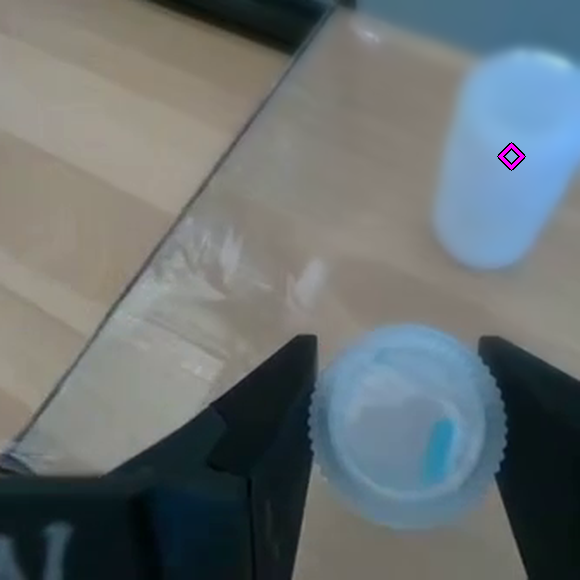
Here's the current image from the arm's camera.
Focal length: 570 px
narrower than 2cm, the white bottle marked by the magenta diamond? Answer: No.
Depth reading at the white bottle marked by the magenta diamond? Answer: 13.0cm.
